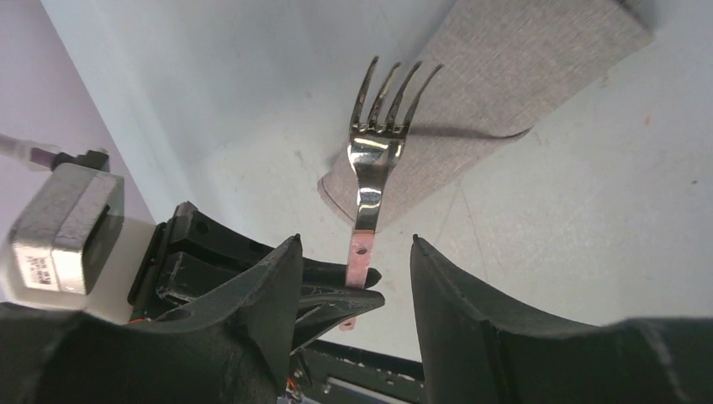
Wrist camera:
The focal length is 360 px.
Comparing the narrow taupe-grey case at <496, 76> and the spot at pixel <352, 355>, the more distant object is the spot at pixel <352, 355>.
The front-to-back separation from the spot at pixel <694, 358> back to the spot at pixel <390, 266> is 0.353 metres.
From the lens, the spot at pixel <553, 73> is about 0.206 metres away.
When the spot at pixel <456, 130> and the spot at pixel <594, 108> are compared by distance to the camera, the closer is the spot at pixel <594, 108>.
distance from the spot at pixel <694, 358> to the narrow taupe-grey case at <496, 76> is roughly 0.222 metres
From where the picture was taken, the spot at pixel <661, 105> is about 0.201 metres away.
